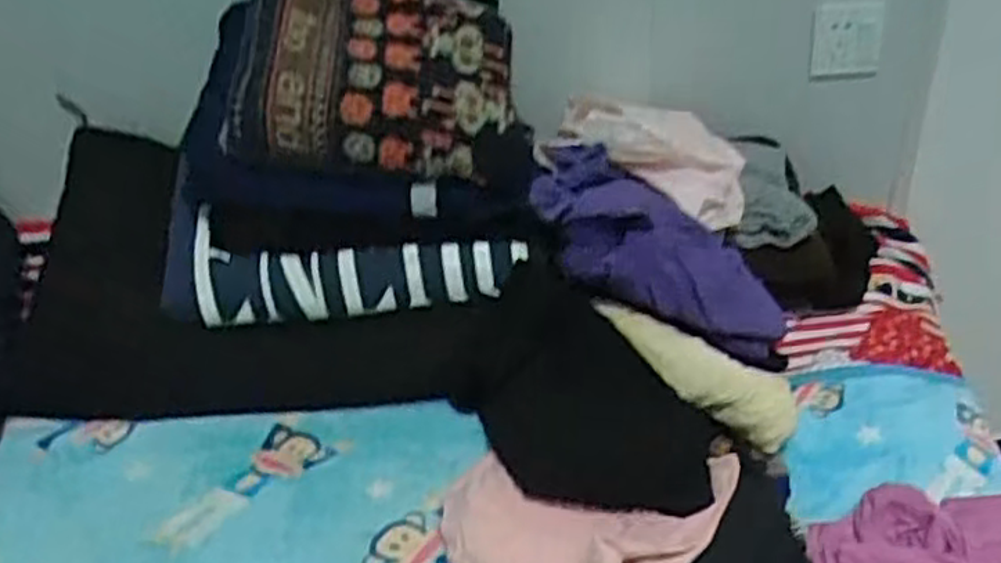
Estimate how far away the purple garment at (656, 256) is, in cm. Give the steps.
Endpoints: (531, 184), (782, 366)
Physical span ≈ 33.3 cm
Span in the image = √((782 − 531)² + (366 − 184)²) = 310 px
Focal length ≈ 930 px
Depth = focal length × physical span ÷ span in the image = 930 × 33.3 ÷ 310 = 99.9 cm
